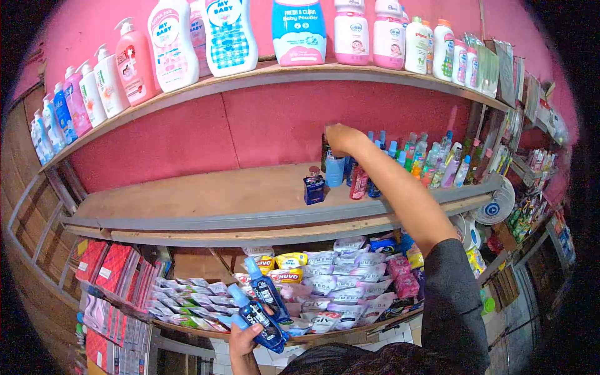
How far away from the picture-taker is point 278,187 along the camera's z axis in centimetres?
54.9

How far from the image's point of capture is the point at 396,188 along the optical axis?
0.295 meters

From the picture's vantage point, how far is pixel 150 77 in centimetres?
26.5

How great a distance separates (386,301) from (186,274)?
0.904 m

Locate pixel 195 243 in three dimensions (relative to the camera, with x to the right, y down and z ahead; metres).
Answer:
(-0.262, 0.152, 0.456)

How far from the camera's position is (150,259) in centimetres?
79.6

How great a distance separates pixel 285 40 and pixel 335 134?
217mm

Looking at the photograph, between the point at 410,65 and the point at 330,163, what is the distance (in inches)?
13.29

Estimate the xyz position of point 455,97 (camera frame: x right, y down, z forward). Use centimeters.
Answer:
(66.3, -36.6, 49.8)

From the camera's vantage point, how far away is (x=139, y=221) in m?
0.378

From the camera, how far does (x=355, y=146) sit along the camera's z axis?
13.44 inches

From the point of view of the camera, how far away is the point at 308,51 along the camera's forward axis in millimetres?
262

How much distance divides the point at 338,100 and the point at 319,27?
33.5 centimetres

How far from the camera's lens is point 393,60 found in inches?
10.35

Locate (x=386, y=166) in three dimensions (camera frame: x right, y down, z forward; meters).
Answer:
(0.166, -0.036, 0.308)

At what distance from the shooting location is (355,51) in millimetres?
259

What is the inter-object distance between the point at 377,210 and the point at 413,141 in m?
0.346
